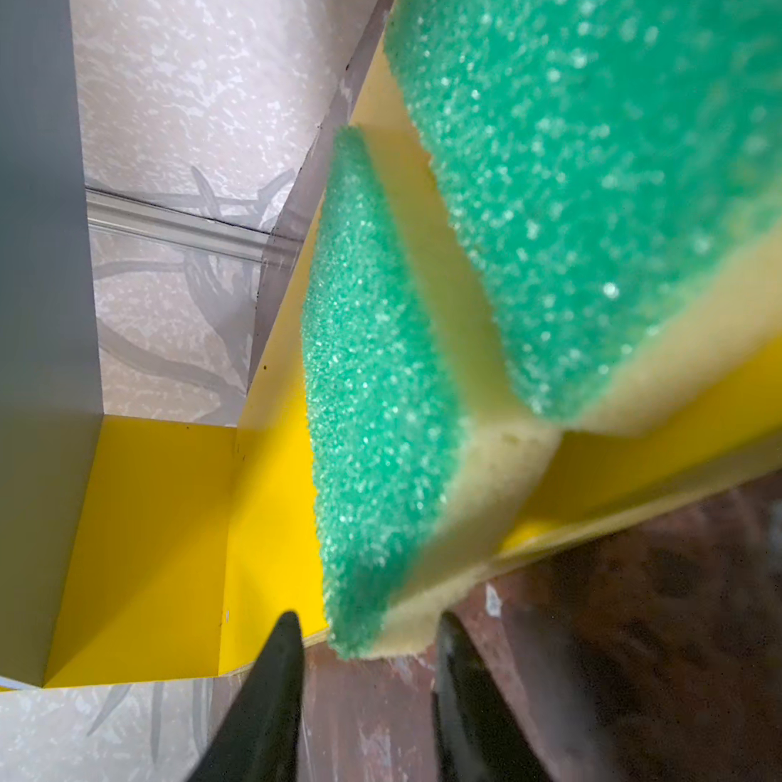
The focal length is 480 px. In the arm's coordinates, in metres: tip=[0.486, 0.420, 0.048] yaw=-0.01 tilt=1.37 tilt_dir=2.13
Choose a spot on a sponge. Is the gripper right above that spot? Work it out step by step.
Sponge: pixel (703, 110)
Where the gripper would land: (501, 632)
Offset right in the image ≈ 0.086 m
Offset up in the image ≈ 0.038 m
Image right, in the arm's axes = (cos(yaw), sin(yaw)) = (cos(-0.01), sin(-0.01)) = (1.000, -0.010)
Image up, in the arm's axes = (-sin(yaw), cos(yaw)) = (0.010, 1.000)
Move = offset right × image right + offset up × image up = 0.086 × (1.000, -0.010) + 0.038 × (0.010, 1.000) = (0.086, 0.037) m
Goal = tip + move = (0.486, 0.420) + (0.086, 0.037) = (0.572, 0.457) m
Length of the move = √(0.086² + 0.037²) = 0.094 m
Lined up (within 0.02 m)? 0.094 ≥ 0.02, so no
